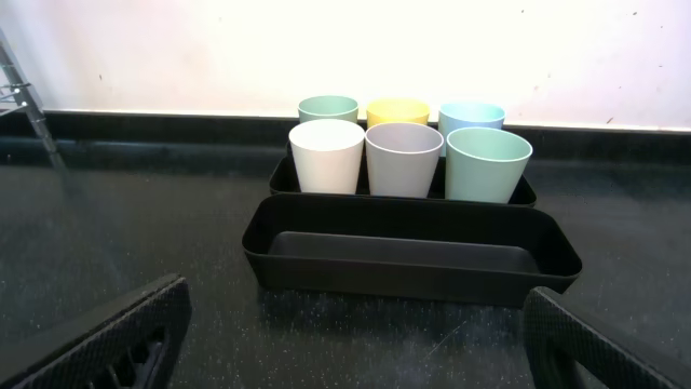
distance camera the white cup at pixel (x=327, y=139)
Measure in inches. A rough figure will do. ~16 in
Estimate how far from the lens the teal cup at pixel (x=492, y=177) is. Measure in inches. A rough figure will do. ~14 in
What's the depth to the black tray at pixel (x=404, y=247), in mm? ~351 mm
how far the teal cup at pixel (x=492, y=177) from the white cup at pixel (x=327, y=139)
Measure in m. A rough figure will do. ~0.19 m
